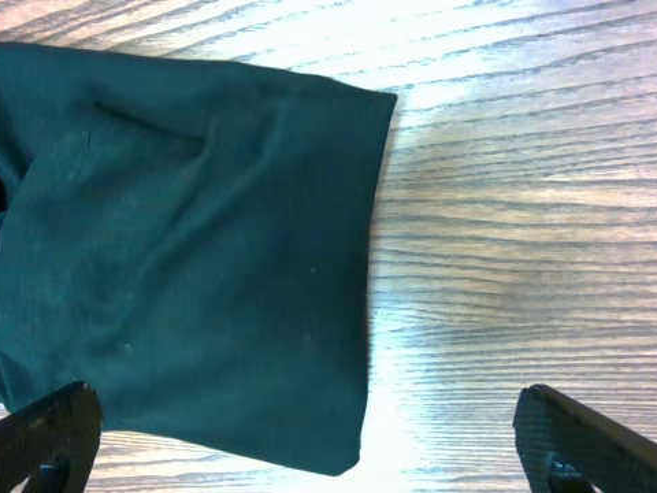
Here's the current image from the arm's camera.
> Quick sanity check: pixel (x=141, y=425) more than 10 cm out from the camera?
yes
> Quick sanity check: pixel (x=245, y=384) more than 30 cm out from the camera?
no
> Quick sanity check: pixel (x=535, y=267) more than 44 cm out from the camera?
no
